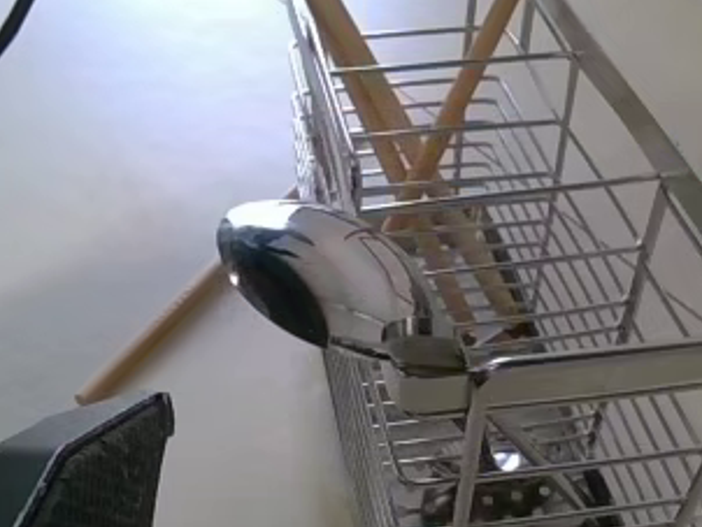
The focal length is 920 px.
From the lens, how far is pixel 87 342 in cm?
37.7

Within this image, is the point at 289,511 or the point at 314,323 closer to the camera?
the point at 314,323

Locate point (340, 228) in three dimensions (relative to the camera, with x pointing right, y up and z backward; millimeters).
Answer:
(-2, 6, -180)

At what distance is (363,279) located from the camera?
0.565ft

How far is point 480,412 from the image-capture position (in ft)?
0.555

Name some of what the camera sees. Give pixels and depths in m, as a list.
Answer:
- metal spoon [324, 277]: 0.173 m

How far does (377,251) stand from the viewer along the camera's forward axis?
0.177 m

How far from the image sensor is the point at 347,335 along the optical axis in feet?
0.557

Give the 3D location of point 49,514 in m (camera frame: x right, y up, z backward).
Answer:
(-0.023, -0.019, -0.068)

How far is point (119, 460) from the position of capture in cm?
8.5

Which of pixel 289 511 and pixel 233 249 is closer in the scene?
pixel 233 249

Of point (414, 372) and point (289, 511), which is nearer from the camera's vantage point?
point (414, 372)

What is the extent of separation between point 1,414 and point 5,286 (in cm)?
7.7

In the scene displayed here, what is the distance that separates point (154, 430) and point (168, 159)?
39.5 cm

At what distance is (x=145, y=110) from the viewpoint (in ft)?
1.691

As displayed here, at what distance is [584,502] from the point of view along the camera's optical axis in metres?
0.261

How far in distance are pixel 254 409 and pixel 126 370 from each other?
0.183 feet

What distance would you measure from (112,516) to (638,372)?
0.393 feet
